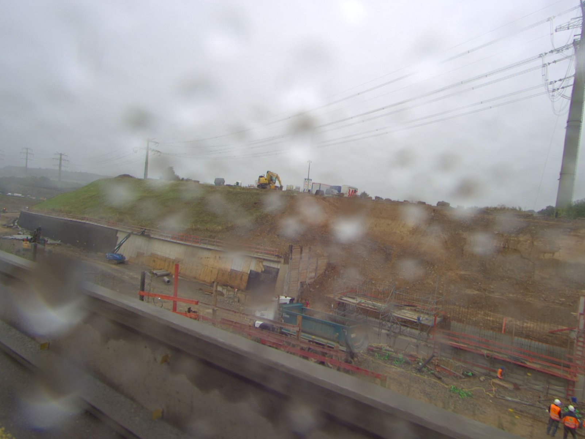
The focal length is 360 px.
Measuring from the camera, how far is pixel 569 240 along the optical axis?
47379mm

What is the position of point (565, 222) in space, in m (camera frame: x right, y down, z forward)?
(39.96, 0.39, 50.87)

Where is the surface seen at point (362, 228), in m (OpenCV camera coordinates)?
(11.88, 1.45, 60.24)

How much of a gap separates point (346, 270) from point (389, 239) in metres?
9.59

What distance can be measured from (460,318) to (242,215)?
38.8m

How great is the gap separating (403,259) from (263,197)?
28.6 m

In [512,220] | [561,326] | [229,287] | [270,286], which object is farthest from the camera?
[512,220]

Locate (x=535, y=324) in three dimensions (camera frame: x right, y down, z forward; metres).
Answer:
(24.82, 10.34, 35.42)

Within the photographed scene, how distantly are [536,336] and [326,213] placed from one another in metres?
34.4

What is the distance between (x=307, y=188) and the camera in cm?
7149

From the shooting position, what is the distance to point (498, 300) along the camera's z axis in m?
40.1

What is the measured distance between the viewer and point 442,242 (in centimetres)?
5180

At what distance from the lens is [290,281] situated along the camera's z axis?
46864mm

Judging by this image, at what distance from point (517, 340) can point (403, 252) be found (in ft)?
75.0

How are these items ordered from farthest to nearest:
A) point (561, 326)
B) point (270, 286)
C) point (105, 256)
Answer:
point (105, 256)
point (270, 286)
point (561, 326)

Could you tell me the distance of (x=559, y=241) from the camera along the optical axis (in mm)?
47957

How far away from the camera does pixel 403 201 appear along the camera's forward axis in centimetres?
6345

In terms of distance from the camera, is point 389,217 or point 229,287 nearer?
point 229,287

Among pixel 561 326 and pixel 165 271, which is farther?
pixel 165 271

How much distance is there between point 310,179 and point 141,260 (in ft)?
113

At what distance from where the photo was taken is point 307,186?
71502 mm

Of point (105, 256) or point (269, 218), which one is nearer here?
point (269, 218)

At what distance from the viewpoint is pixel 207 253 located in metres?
54.4
